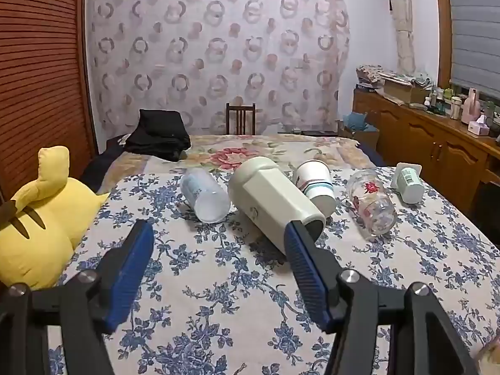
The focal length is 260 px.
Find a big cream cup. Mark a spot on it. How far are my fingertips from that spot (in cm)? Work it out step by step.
Where the fingertips would meet: at (220, 226), depth ≈ 13.1 cm
Big cream cup: at (274, 203), depth ≈ 30.7 cm
Forward = object depth - fingertip depth = 30.7 - 13.1 = 17.6 cm
Right of the fingertips ≈ 6.6 cm
Down from the fingertips ≈ 1.9 cm
Straight-line distance = √(forward² + right² + down²) = √(17.6² + 6.6² + 1.9²) = 18.9 cm
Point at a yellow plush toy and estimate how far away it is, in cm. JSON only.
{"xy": [42, 220], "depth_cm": 50.9}
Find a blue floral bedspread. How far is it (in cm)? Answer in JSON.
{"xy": [222, 299], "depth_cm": 24.8}
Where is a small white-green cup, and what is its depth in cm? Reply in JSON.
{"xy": [408, 181], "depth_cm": 38.3}
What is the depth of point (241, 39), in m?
1.96
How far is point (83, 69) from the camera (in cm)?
111.0
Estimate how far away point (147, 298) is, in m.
0.25
